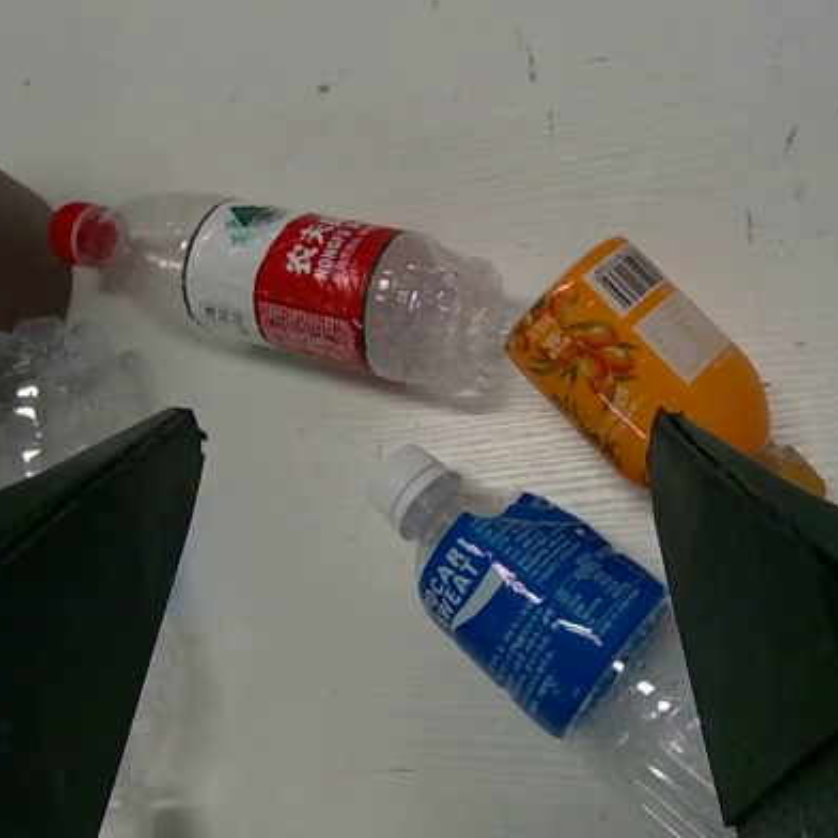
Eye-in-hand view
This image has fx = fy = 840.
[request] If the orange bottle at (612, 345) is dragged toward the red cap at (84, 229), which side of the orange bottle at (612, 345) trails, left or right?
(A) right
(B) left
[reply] (A) right
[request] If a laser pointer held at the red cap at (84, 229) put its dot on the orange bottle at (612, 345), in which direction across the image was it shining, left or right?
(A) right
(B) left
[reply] (A) right
